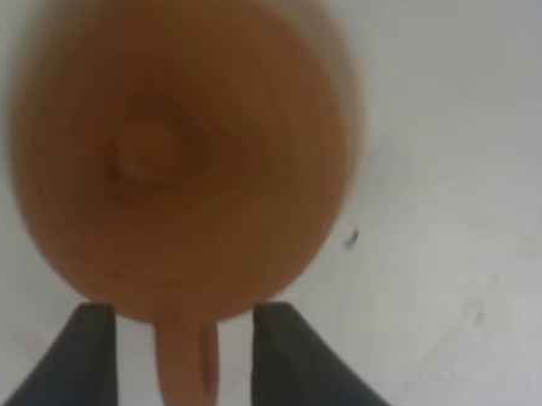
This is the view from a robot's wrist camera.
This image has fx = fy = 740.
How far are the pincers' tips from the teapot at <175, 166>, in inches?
~4.7 inches
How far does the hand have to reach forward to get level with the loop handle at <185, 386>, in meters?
~0.107 meters
